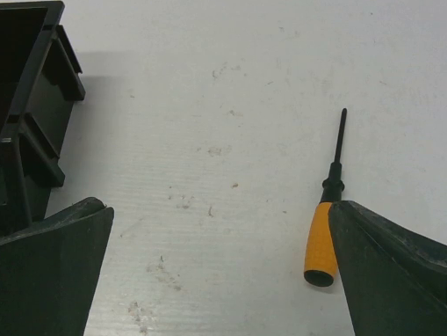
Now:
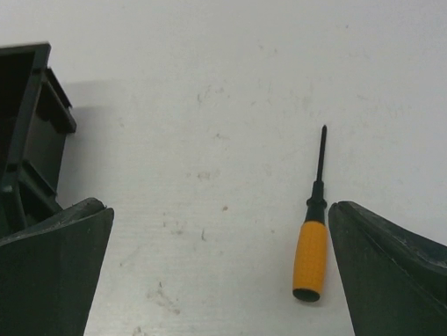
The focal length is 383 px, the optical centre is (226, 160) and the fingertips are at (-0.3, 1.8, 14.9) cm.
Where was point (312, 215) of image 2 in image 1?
[327, 196]
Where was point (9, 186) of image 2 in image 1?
[8, 138]
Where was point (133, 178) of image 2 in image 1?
[141, 149]
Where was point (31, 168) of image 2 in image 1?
[33, 122]
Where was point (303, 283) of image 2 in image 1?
[316, 265]
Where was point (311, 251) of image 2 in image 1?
[326, 232]
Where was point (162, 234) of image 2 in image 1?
[167, 207]
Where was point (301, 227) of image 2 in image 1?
[316, 208]
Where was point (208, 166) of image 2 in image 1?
[220, 142]
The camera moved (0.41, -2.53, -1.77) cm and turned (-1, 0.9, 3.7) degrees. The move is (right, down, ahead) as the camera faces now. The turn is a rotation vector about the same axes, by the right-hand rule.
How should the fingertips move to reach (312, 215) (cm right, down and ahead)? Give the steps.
Same point in image 1: (327, 196)
Lens distortion: small
Without the rotation = (327, 196) rotated by (1, -0.9, -3.7) degrees = (322, 183)
Shift in y = 183 − 215 = -32 px
Pixels from centre = 183 − 160 = 23 px
Depth = (focal length × move down − pixels from centre × move ahead) / shift = (383 × (-2.53) − 23 × (-1.77)) / (-32) = (-968.99 − (-40.71)) / (-32) = -928.28 / (-32) = 29.0 cm
Right of the camera = (x − centre x) × depth / focal length = (312 − 226) × 29.0 / 383 = 6.5 cm
Down from the camera = (y − centre y) × depth / focal length = (215 − 160) × 29.0 / 383 = 4.2 cm
From the fingertips = (right, down, depth) − fingertips = (6.5, 4.2, 29.0) − (-0.3, 1.8, 14.9) = (6.8, 2.4, 14.1) cm
Between the fingers? no
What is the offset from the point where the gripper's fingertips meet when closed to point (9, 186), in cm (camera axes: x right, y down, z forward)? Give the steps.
Same point in image 1: (8, 138)
Lens distortion: small
Without the rotation = (8, 138) rotated by (1, -0.9, -3.7) degrees = (-1, 146)
Shift in y = 146 − 186 = -40 px
Pixels from centre = 146 − 160 = -14 px
Depth = (focal length × move down − pixels from centre × move ahead) / shift = (383 × (-2.53) − (-14) × (-1.77)) / (-40) = (-968.99 − 24.78) / (-40) = -993.77 / (-40) = 24.8 cm
Right of the camera ≈ -14.2 cm
Down from the camera ≈ 1.7 cm
From the fingertips = (right, down, depth) − fingertips = (-14.2, 1.7, 24.8) − (-0.3, 1.8, 14.9) = (-13.9, -0.1, 9.9) cm
Between the fingers? no
